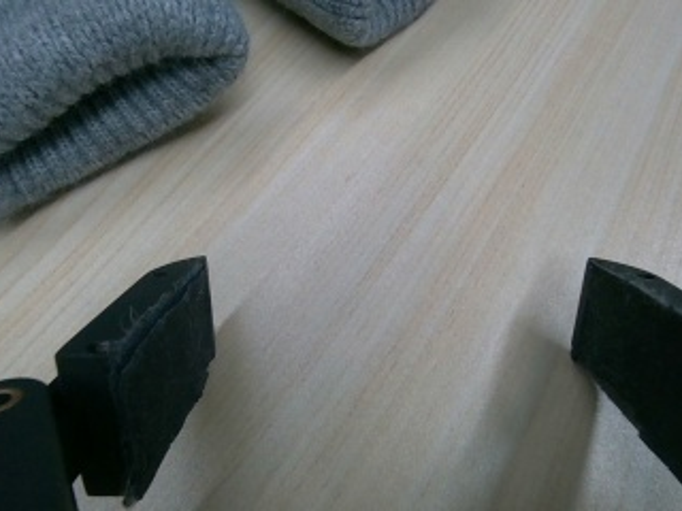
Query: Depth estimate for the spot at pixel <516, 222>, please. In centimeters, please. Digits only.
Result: 11.9
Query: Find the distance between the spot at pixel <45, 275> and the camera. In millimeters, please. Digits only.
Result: 115
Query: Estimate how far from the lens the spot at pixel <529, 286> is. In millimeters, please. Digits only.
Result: 111
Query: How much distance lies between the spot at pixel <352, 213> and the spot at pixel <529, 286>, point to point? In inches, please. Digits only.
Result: 1.9
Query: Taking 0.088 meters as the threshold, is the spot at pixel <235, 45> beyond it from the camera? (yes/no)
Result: Yes.
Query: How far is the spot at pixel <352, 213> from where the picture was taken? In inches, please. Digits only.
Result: 4.8
